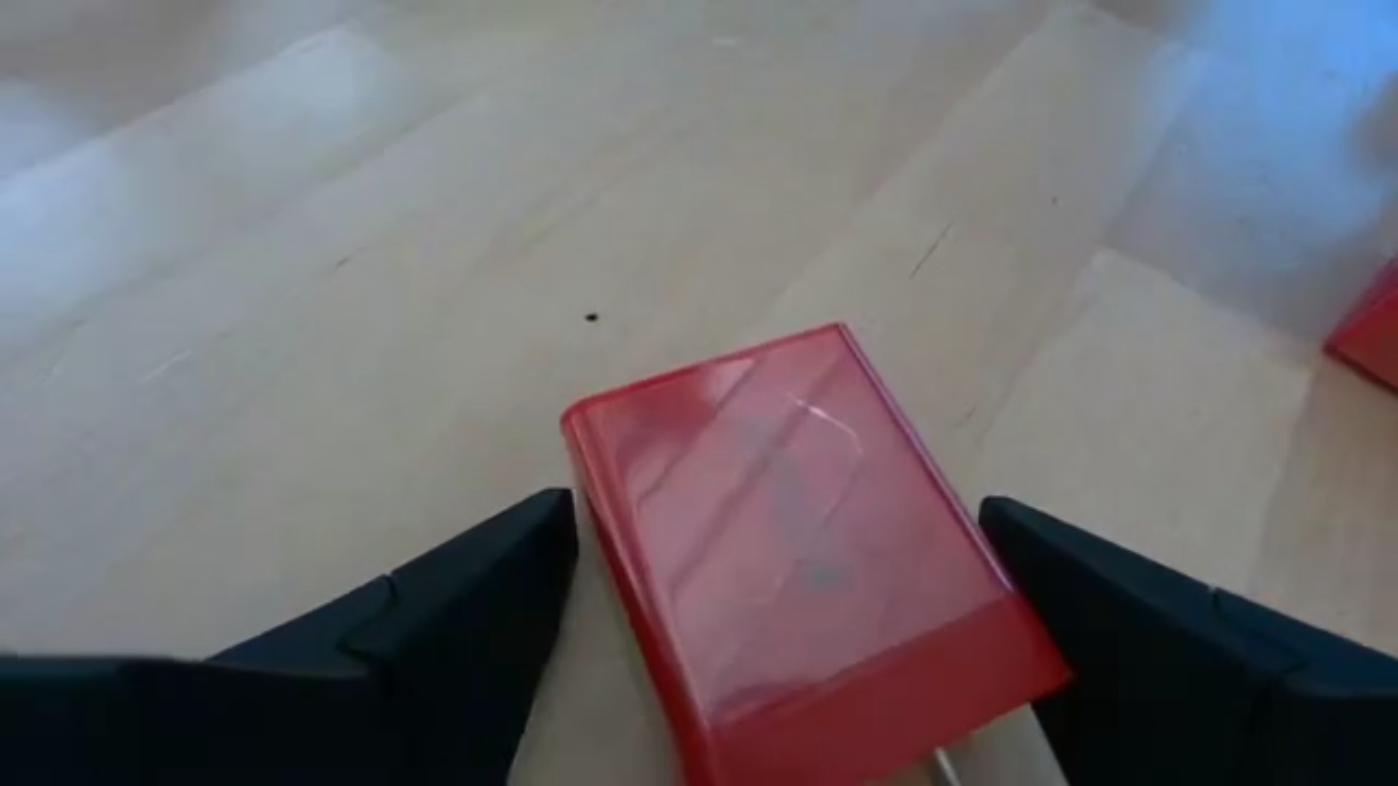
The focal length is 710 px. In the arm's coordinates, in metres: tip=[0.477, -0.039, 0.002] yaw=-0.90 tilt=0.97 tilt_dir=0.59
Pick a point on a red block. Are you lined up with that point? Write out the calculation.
Red block: pixel (798, 544)
Where the gripper would land if lowered straight down: (770, 523)
Offset right in the image ~ -0.001 m
Offset up in the image ~ -0.013 m
Image right, in the arm's axes = (cos(yaw), sin(yaw)) = (cos(-0.90), sin(-0.90)) = (0.622, -0.783)
Image up, in the arm's axes = (-sin(yaw), cos(yaw)) = (0.783, 0.622)
Move = offset right * image right + offset up * image up = -0.001 * (0.622, -0.783) + (-0.013) * (0.783, 0.622) = (-0.011, -0.007) m
Target = tip + move = (0.477, -0.039) + (-0.011, -0.007) = (0.466, -0.046) m
Distance to move = sqrt((-0.011)**2 + (-0.007)**2) = 0.013 m
Lined up (within 0.02 m)? 0.013 < 0.02, so yes
